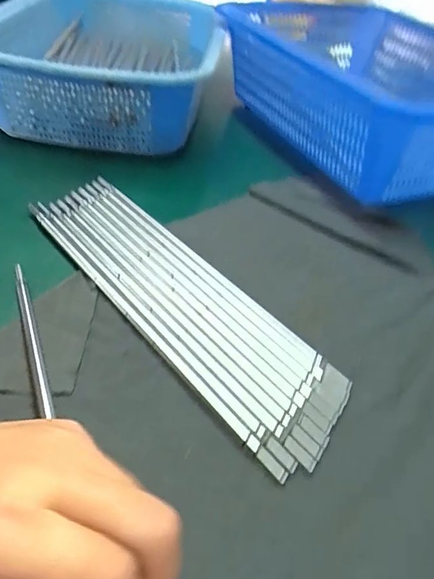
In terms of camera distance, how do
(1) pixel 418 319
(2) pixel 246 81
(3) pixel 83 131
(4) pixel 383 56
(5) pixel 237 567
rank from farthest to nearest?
(4) pixel 383 56
(2) pixel 246 81
(3) pixel 83 131
(1) pixel 418 319
(5) pixel 237 567

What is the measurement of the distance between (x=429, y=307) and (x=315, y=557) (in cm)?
20.6

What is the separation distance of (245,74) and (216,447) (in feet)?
1.476

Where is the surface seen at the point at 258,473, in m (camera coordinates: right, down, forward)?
(0.021, 0.093, 0.231)

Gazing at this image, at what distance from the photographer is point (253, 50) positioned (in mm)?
495

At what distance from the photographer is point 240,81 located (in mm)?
556

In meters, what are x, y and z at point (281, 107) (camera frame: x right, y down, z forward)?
(0.072, -0.202, 0.509)

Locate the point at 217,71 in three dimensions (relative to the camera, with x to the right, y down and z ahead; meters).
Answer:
(0.000, -0.276, 0.579)

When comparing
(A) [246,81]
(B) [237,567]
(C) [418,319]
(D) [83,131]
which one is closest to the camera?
(B) [237,567]

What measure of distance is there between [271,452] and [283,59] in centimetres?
37.6

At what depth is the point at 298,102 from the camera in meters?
0.465

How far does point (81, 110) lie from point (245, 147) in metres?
0.225

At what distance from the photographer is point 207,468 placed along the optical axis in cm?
23.0

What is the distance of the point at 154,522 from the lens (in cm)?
14.2

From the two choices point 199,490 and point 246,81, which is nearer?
point 199,490

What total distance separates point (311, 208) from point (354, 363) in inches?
6.93

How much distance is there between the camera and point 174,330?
0.292m

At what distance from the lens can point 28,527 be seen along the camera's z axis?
0.428 ft

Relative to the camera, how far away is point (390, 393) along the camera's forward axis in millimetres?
277

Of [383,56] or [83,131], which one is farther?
[383,56]

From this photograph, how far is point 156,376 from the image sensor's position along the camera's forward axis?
268mm

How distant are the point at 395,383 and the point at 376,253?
134mm

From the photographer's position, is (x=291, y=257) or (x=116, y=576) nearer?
(x=116, y=576)
